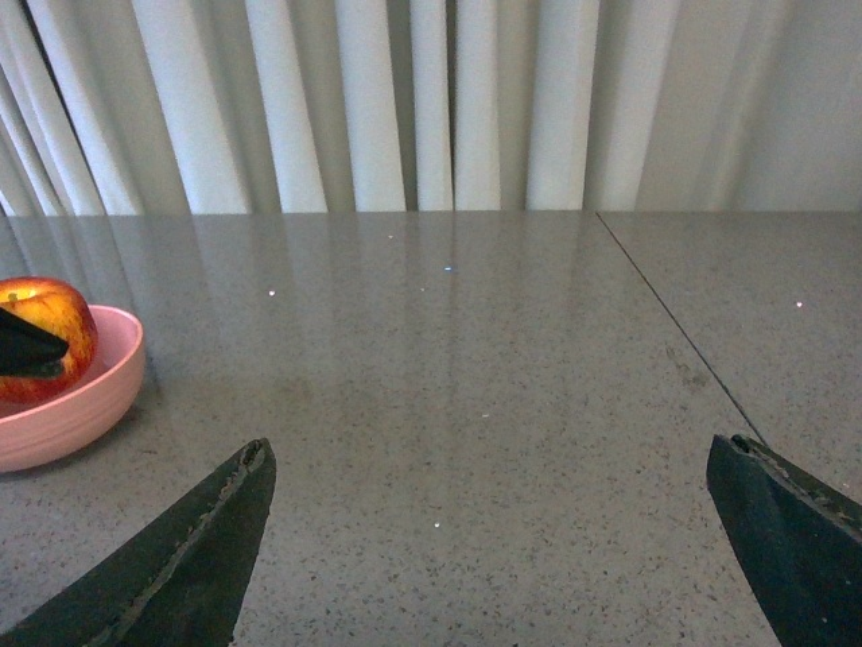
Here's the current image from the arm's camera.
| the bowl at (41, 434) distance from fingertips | 28.5 centimetres. |
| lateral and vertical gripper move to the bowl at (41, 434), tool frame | 21.6 centimetres left, 12.0 centimetres down. |
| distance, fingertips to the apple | 30.2 centimetres. |
